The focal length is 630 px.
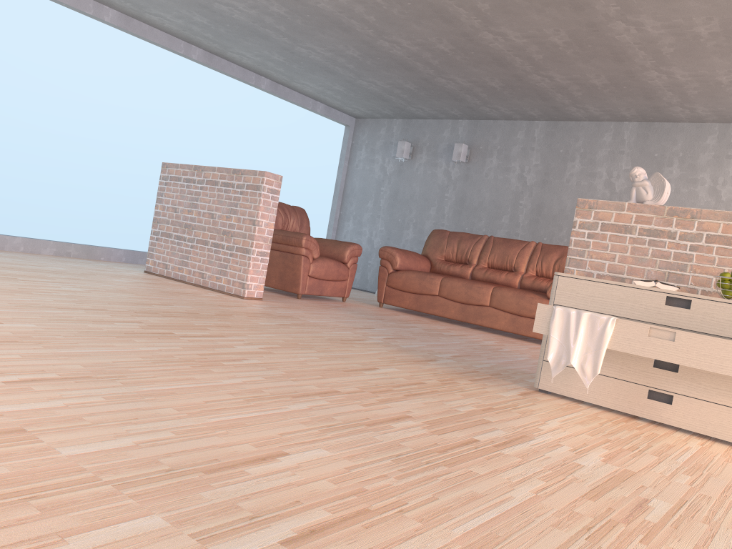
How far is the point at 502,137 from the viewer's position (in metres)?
7.92

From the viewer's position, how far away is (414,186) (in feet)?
28.3

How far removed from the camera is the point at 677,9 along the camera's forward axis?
4.17 metres

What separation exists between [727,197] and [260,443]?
246 inches

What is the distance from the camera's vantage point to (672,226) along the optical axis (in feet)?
10.8

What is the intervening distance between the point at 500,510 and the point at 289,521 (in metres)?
0.54

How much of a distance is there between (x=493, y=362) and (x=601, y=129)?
429 cm

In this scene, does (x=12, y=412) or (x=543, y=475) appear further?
(x=543, y=475)

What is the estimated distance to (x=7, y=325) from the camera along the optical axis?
259cm

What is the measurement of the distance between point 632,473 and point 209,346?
1.82 m

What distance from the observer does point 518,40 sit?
5.19m

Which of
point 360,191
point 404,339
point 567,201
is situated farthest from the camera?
point 360,191

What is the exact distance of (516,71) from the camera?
596 centimetres

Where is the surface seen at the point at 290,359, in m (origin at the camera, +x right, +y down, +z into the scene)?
(-0.35, 0.39, 2.91)

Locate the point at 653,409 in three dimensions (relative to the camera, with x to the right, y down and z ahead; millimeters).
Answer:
(1301, 609, 2867)

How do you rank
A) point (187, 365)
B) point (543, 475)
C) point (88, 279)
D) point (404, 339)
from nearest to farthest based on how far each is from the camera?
1. point (543, 475)
2. point (187, 365)
3. point (404, 339)
4. point (88, 279)

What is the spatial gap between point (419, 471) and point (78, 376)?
3.70 ft

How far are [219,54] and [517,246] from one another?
3.96 m

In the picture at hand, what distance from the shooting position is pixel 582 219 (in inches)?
141

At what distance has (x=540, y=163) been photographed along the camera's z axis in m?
7.59

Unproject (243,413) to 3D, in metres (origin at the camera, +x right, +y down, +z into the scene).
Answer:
(-0.37, 0.42, 1.92)

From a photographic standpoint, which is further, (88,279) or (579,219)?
(88,279)

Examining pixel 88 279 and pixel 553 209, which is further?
pixel 553 209
